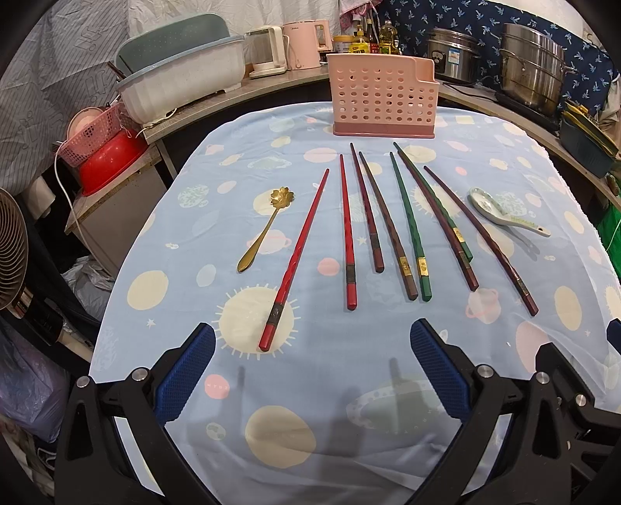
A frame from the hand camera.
[request] Between the gold flower spoon at [268, 225] and the white ceramic spoon at [501, 212], how far is it? Use centimeters. No need to be exact. Say it as you would aloud.
[reply] Twenty-eight centimetres
[request] Pixel [440, 347] and the dish tub at [183, 86]: distance? Use centimeters. No need to be exact. Say it as you would aloud.
[reply] Seventy-six centimetres
[request] Is the distance from the camera to the white ceramic spoon at [501, 212] smaller than the distance from the camera to the blue tablecloth at [311, 389]?
[reply] No
[request] Checking: how far is the gold flower spoon at [268, 225] from my camera right now? Use centimeters. No need to be exact. Say it as you would aloud.
[reply] Twenty-five centimetres
[request] Which is nearer to us in this shot, the pink perforated utensil holder at [382, 99] or the dish tub at [183, 86]?
[reply] The pink perforated utensil holder
[request] is pixel [470, 354] behind pixel [181, 118] depth-wise
[reply] No
